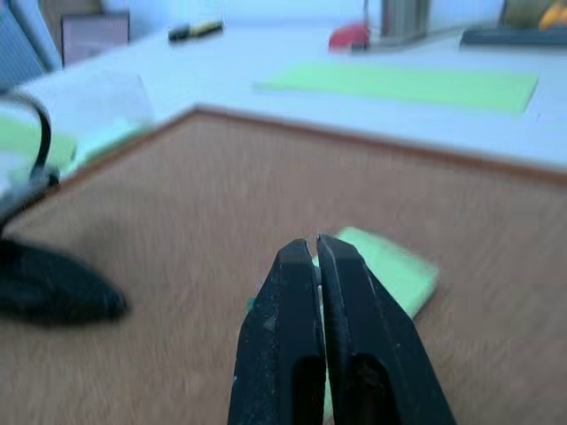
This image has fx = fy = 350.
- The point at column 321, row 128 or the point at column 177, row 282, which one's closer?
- The point at column 177, row 282
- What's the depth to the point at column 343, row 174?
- 0.230 m
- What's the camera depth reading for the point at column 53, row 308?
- 0.153 m
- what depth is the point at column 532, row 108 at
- 0.280 m
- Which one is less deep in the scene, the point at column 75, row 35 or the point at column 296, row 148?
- The point at column 296, row 148
